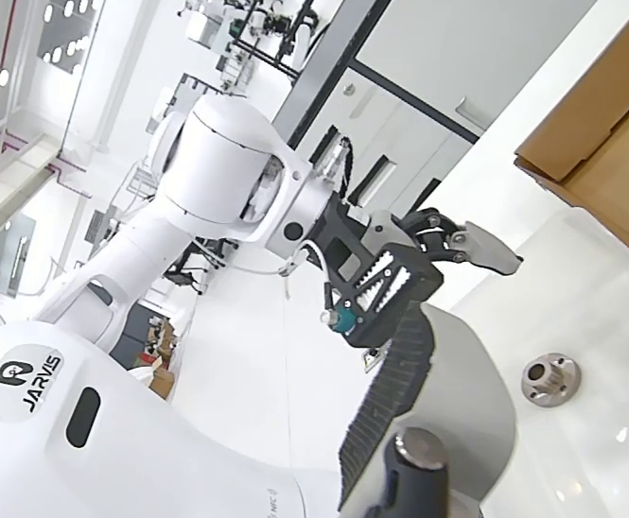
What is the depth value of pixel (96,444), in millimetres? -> 361 millimetres.
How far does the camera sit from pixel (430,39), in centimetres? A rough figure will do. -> 99 centimetres.
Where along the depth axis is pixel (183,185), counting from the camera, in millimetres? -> 364 millimetres.
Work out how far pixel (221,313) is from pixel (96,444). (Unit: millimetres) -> 4650 millimetres.
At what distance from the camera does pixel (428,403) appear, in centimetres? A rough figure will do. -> 8 centimetres.
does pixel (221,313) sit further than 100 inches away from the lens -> Yes.
